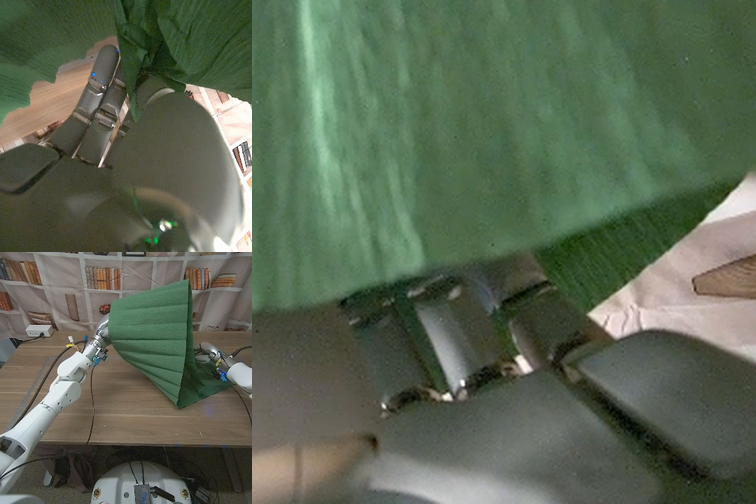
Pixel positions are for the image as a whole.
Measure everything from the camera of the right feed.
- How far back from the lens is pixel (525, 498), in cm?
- 5.9 cm.
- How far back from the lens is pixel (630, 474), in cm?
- 6.3 cm.
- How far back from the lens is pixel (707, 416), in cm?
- 7.0 cm.
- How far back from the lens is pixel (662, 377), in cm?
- 7.6 cm.
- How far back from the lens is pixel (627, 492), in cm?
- 6.1 cm.
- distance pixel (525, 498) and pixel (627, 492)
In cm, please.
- 1.1 cm.
